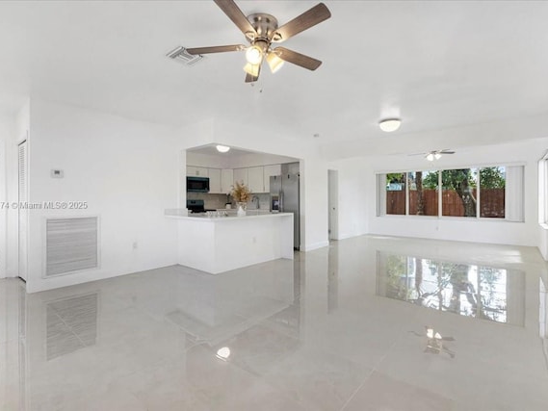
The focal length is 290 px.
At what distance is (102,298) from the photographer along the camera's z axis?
11.5 feet

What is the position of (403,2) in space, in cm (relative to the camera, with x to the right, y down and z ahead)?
(87, -137, 199)

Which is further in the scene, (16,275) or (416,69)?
(16,275)

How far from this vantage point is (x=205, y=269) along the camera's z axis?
188 inches

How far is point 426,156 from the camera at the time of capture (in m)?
7.95

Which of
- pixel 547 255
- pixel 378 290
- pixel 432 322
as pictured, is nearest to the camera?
pixel 432 322

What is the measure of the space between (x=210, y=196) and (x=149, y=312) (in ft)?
17.2

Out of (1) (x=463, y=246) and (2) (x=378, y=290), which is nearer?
(2) (x=378, y=290)

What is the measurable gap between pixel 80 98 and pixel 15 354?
9.84 feet

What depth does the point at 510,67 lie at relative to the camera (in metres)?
2.97

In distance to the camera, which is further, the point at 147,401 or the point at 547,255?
the point at 547,255

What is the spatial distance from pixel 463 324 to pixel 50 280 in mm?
4947

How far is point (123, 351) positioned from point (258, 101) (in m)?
3.19

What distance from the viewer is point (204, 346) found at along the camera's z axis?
7.85 feet

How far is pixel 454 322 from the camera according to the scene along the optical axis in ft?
9.38

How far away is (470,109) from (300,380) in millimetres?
4406

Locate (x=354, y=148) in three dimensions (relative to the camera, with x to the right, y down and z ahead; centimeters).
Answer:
(180, -126, 653)

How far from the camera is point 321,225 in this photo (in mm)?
7154

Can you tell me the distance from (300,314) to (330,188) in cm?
577

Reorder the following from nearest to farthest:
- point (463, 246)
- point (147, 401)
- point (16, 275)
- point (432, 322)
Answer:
point (147, 401) → point (432, 322) → point (16, 275) → point (463, 246)

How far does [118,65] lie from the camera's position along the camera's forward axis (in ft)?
9.49

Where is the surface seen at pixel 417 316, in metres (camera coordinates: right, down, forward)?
(1.47, 1.14, 3.02)

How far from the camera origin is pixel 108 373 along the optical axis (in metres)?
2.01
